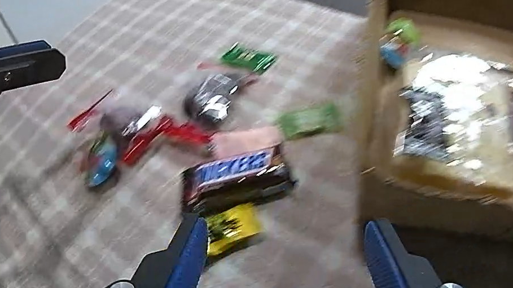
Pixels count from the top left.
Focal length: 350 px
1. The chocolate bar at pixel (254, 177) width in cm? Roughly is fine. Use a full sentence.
The width across the chocolate bar at pixel (254, 177) works out to 3 cm.
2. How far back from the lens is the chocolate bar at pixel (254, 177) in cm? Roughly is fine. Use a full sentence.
The range from the camera to the chocolate bar at pixel (254, 177) is 21 cm.
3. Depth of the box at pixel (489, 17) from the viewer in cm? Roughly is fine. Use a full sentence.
Looking through the camera, the box at pixel (489, 17) is about 30 cm away.
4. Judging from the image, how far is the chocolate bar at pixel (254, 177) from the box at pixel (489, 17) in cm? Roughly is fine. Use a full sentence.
The Euclidean distance from the chocolate bar at pixel (254, 177) to the box at pixel (489, 17) measures 29 cm.
